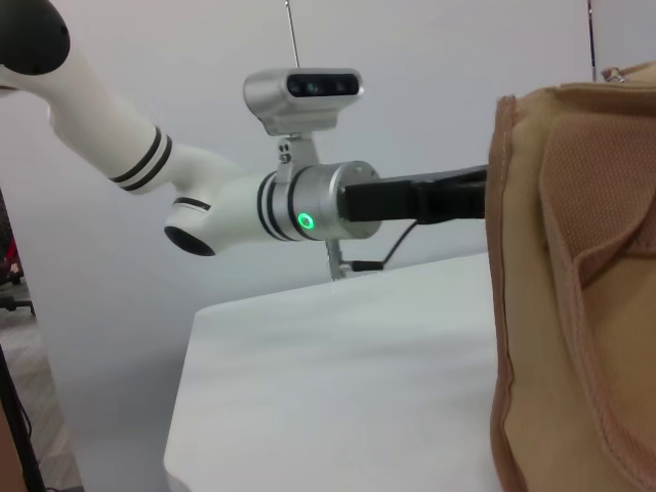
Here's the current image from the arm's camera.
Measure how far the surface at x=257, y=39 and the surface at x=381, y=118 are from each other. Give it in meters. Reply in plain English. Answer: 0.190 metres or so.
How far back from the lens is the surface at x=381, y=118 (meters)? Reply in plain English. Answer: Its depth is about 0.837 metres.
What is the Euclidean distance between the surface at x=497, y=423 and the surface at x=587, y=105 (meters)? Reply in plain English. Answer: Roughly 0.174 metres.
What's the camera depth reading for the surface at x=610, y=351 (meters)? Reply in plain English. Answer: That's 0.274 metres.
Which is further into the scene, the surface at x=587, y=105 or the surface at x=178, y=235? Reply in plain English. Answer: I think the surface at x=178, y=235.
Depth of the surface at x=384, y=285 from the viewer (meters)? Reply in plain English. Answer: It's 0.784 metres away.
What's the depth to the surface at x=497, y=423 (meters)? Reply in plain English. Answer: Depth: 0.344 metres.
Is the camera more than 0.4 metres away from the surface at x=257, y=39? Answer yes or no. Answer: yes
